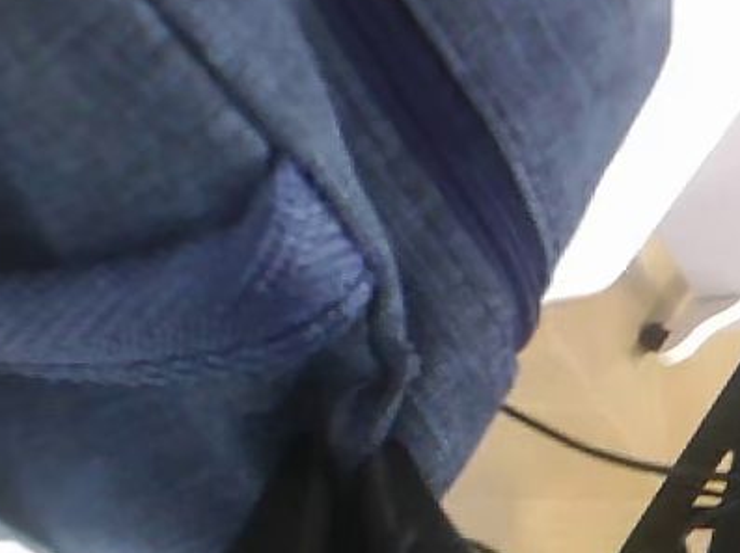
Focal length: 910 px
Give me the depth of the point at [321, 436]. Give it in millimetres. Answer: Close to 112 mm.
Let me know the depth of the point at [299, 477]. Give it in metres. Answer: About 0.104 m from the camera.
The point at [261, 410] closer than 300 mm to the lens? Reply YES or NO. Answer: YES.
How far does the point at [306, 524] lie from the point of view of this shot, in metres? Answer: Depth: 0.094 m.
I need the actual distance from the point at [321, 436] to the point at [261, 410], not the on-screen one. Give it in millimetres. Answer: About 8 mm.
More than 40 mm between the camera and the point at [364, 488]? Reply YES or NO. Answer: YES.
